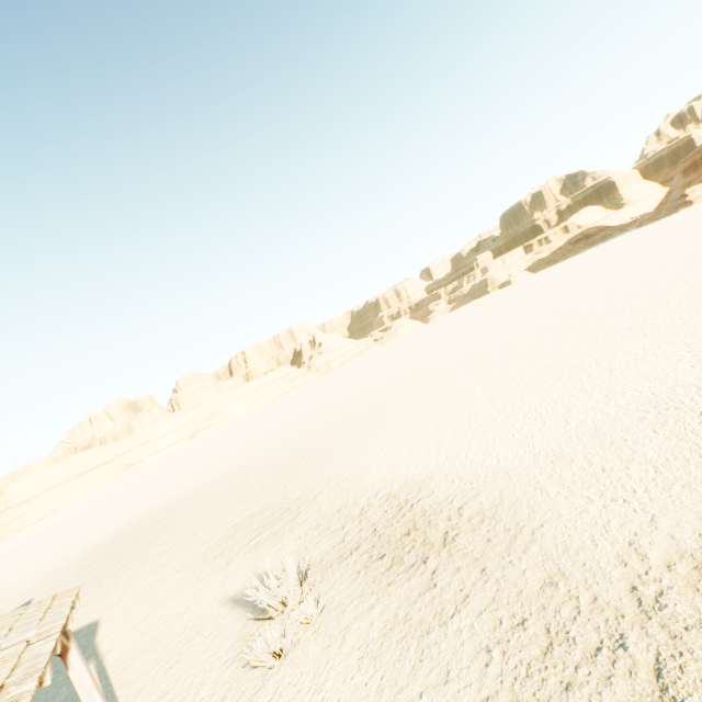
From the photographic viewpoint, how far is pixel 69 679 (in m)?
9.70

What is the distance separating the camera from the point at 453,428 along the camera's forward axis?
46.6 feet

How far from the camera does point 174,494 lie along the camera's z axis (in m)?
30.2

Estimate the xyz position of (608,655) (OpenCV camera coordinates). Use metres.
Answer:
(3.19, 3.78, 4.36)

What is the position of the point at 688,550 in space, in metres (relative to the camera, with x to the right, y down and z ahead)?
(4.93, 2.91, 5.13)

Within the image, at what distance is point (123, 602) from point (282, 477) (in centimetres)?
811

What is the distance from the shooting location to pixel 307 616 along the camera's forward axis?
7.43 meters

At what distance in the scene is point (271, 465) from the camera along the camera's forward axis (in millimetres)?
23250

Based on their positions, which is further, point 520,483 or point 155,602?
point 155,602

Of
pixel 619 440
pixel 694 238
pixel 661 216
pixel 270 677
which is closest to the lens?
pixel 270 677

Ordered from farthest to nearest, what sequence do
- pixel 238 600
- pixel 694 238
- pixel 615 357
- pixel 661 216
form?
1. pixel 661 216
2. pixel 694 238
3. pixel 615 357
4. pixel 238 600

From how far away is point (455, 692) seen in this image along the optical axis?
4770 mm

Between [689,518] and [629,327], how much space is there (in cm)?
1316

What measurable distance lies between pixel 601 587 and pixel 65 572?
29.1 meters

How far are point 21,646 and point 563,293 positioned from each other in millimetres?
41789

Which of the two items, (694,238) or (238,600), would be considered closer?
(238,600)

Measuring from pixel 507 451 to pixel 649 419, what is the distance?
348 cm

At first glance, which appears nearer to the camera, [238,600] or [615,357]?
[238,600]

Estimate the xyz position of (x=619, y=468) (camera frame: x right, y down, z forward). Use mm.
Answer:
(5686, 2500, 7441)

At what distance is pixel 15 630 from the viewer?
4434mm

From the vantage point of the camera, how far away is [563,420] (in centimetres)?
1056

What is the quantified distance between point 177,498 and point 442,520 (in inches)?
1028

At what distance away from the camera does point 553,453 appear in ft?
30.0
